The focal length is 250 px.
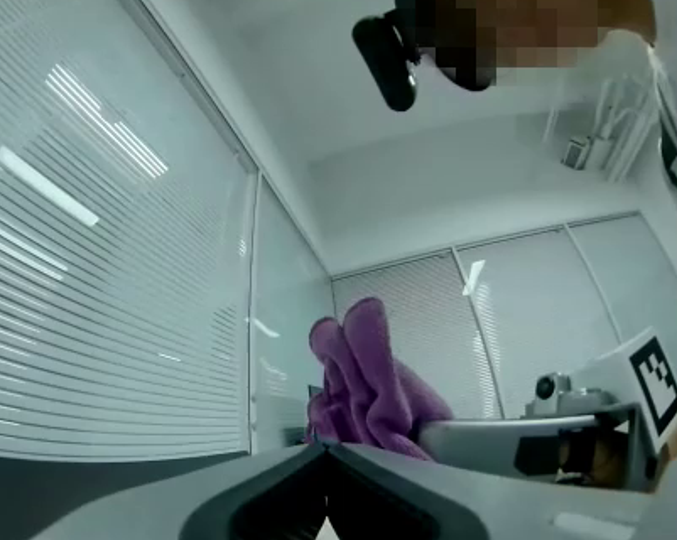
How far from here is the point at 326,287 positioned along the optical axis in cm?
228.7

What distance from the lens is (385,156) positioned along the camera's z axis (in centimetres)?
304.6

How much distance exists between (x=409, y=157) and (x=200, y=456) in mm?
3269

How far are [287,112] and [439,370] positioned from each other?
2.916 meters

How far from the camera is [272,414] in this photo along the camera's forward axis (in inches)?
33.42

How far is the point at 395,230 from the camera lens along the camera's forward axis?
2525mm

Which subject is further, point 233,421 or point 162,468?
point 233,421

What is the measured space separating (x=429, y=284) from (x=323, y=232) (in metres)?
1.216

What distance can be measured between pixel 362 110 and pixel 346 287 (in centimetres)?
198.1

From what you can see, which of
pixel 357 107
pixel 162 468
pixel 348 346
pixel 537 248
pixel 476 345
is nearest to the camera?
pixel 348 346

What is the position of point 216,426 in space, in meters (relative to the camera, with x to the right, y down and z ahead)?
(-0.330, 0.411, 0.556)

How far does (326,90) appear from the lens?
2.466 meters

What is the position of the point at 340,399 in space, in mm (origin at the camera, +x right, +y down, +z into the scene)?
(1, 72, 130)

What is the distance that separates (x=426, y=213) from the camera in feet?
8.314

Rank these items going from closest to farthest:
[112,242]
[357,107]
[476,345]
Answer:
1. [112,242]
2. [476,345]
3. [357,107]

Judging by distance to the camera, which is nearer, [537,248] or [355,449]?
[355,449]

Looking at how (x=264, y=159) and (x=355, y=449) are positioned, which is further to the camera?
(x=264, y=159)

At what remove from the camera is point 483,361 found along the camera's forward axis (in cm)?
178.4

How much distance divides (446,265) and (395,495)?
242.1cm

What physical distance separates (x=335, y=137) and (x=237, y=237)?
2.427 metres

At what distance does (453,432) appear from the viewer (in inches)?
4.10

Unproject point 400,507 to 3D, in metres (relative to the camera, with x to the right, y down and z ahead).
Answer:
(0.018, 0.063, 0.050)

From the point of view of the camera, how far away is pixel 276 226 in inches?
58.95
